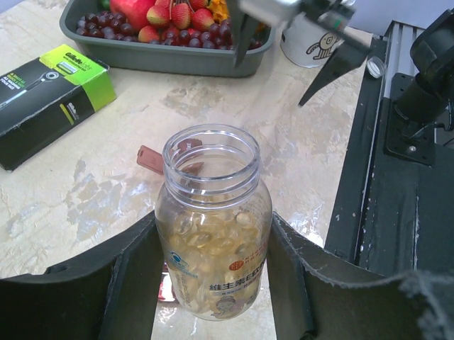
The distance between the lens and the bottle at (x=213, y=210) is 9.8 cm.
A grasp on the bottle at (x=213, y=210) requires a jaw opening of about 4.8 cm.
